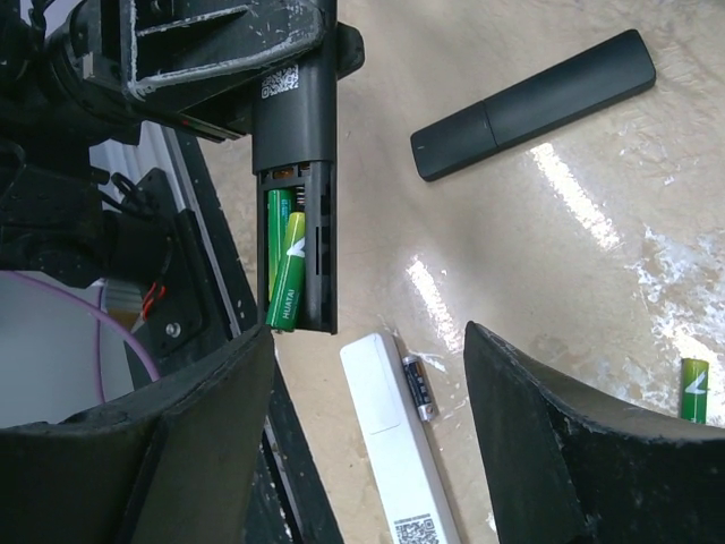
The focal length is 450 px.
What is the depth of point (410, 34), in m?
0.350
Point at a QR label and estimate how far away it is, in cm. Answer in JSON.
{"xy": [286, 79], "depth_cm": 16.0}
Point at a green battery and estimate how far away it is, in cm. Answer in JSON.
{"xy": [290, 272], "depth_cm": 15.7}
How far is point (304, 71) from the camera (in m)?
0.156
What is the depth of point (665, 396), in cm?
23.0
